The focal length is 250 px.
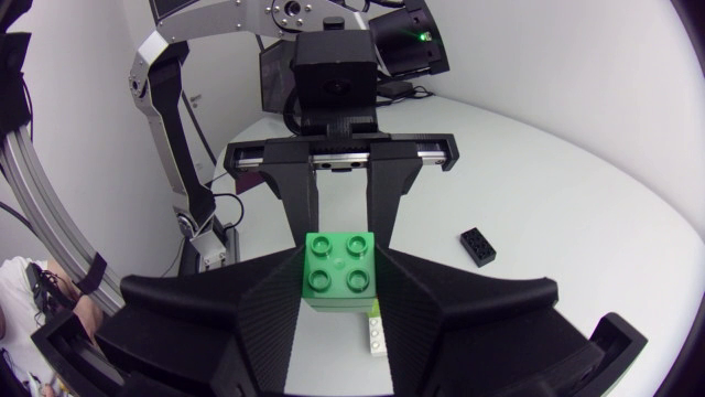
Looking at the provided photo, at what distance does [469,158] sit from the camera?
0.557 metres

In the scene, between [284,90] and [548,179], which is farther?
[284,90]

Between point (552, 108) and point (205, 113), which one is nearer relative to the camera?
point (552, 108)

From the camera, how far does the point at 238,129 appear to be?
2754 mm

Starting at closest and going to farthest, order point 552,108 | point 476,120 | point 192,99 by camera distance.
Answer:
1. point 552,108
2. point 476,120
3. point 192,99

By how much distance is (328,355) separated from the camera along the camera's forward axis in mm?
280

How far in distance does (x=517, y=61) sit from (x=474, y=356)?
2.643 ft

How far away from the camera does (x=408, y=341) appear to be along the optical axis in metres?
0.056

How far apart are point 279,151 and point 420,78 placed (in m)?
1.069

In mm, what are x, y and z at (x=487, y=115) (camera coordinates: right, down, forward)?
(485, -237, 720)

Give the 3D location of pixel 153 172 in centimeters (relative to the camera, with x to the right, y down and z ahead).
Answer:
(-185.1, -12.9, 194.1)

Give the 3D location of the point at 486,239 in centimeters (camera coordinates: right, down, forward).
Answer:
(22.0, 8.3, 33.5)

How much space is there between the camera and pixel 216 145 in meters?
2.715

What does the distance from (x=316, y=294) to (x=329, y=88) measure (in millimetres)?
107

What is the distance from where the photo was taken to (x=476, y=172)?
505 mm

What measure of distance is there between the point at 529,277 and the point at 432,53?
33.1 cm

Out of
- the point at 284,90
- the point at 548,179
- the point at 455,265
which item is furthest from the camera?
the point at 284,90

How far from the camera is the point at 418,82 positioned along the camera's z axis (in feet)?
3.464

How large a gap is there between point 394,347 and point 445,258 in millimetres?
331

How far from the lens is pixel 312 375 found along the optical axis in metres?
0.259

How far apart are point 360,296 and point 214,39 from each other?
3.007 meters

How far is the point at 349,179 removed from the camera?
2.064 ft
